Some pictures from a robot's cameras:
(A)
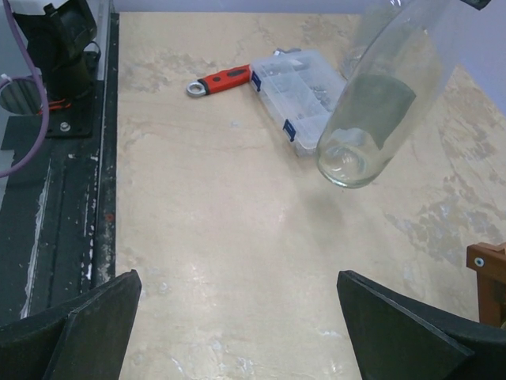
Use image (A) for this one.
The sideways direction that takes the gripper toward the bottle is right.
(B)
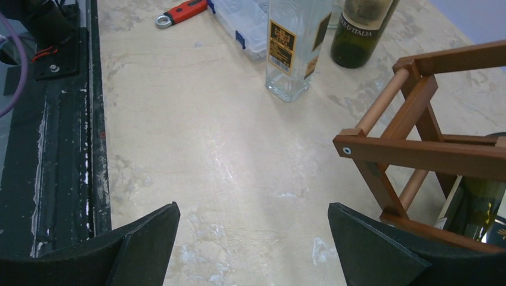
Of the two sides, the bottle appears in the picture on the right.
